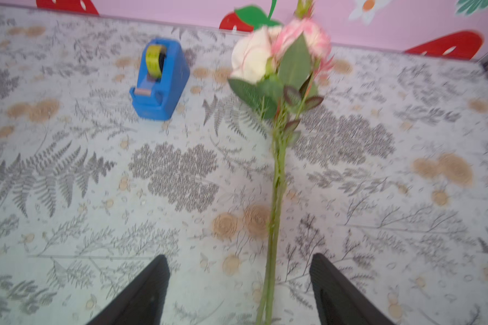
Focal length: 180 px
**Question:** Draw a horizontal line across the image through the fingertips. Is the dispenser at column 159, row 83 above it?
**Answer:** yes

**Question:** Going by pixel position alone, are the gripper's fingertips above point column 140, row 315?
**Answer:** yes

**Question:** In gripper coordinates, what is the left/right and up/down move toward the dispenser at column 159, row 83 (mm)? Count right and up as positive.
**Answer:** [-124, 63]

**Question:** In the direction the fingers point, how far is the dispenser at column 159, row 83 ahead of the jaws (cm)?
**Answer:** 23.3

